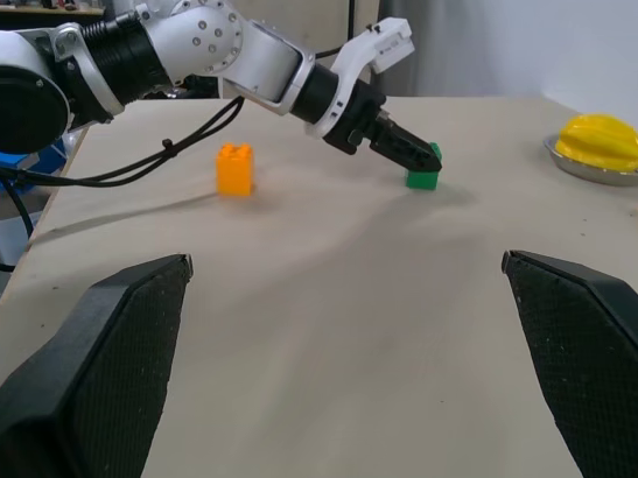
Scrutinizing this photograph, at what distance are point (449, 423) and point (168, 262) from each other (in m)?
0.190

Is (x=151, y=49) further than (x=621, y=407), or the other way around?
(x=151, y=49)

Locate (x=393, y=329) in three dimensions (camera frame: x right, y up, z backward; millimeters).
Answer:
(48, -57, -294)

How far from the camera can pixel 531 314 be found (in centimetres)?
9.3

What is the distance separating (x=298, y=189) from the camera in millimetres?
469

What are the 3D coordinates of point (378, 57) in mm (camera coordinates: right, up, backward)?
(50, 154, -383)

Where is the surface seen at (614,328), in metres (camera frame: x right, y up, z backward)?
(0.044, -0.013, -0.067)

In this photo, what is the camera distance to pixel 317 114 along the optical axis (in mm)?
386

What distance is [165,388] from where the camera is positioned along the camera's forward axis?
8.9 cm

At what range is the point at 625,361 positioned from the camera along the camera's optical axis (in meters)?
0.065

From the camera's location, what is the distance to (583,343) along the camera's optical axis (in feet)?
0.242

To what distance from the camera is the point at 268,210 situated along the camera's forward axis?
1.416 feet

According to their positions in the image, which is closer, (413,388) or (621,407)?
(621,407)

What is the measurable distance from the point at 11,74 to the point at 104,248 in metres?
0.138

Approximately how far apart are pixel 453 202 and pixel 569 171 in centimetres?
18.9

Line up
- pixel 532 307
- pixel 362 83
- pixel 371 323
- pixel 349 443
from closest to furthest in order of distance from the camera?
pixel 532 307 < pixel 349 443 < pixel 371 323 < pixel 362 83

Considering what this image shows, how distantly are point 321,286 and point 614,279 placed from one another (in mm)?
262

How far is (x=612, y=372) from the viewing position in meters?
0.067

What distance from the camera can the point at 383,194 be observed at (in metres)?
0.470

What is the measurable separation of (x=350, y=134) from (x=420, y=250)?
11.9 cm

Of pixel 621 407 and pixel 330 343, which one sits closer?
pixel 621 407

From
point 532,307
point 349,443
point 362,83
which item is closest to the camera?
point 532,307

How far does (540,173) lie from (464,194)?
5.05 inches
